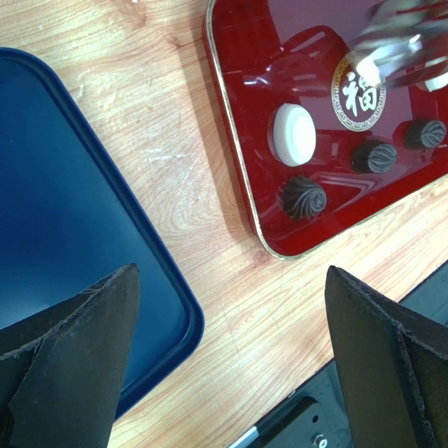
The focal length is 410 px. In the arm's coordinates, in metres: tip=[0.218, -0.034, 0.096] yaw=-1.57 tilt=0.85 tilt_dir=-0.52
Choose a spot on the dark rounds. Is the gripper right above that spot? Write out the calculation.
Dark rounds: pixel (304, 196)
Going straight down, the gripper lands at: (155, 239)
Gap right in the image ~ 0.098 m
Gap up in the image ~ 0.021 m
Image right, in the arm's axes = (cos(yaw), sin(yaw)) = (cos(-1.57), sin(-1.57)) = (0.001, -1.000)
Image up, in the arm's axes = (-sin(yaw), cos(yaw)) = (1.000, 0.001)
Move = gap right * image right + gap up * image up = 0.098 * (0.001, -1.000) + 0.021 * (1.000, 0.001) = (0.021, -0.098) m
New position = tip + move = (0.218, -0.034) + (0.021, -0.098) = (0.239, -0.132) m
Distance to move = sqrt(0.021**2 + (-0.098)**2) = 0.100 m
Lined up (within 0.02 m)? 0.100 >= 0.02, so no
